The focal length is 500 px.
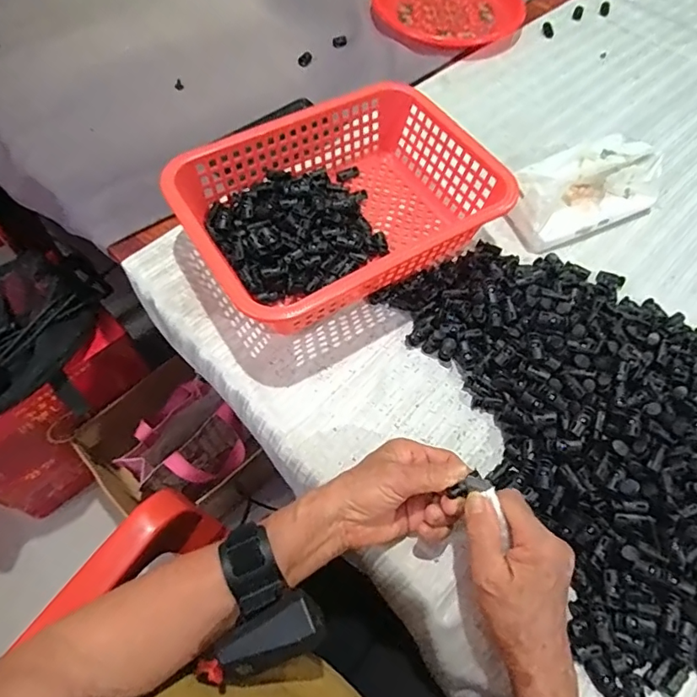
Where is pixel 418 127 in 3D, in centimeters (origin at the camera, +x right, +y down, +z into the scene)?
(7.7, -24.4, 55.8)

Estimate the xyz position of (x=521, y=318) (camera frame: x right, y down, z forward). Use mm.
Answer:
(159, -27, 462)

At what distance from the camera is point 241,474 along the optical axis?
76.1cm

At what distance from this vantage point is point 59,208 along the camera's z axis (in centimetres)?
54.2

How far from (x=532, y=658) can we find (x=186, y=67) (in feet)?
2.418

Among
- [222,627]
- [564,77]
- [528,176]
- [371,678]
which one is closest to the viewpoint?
[222,627]

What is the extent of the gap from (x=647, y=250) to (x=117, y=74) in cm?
67.3

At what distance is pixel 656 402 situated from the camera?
41.5cm

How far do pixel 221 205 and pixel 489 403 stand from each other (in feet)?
1.085

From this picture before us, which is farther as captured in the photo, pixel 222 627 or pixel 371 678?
pixel 371 678

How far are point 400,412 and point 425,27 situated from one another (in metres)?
0.604

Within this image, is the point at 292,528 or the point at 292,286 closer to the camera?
the point at 292,528

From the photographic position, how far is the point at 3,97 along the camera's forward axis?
0.600 metres

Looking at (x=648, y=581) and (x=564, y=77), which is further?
(x=564, y=77)

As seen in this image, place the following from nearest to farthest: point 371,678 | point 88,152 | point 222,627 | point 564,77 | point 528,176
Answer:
point 222,627
point 371,678
point 528,176
point 88,152
point 564,77

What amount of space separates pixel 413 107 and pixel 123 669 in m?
0.562

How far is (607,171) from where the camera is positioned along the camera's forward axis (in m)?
0.535

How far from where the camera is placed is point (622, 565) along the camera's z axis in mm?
374

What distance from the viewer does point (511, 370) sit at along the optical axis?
1.455ft

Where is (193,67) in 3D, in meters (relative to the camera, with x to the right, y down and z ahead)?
(-0.204, -0.369, 0.663)

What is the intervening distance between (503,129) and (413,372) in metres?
0.374

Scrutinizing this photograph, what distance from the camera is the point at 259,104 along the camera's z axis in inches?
25.28

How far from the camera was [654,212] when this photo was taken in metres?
0.580
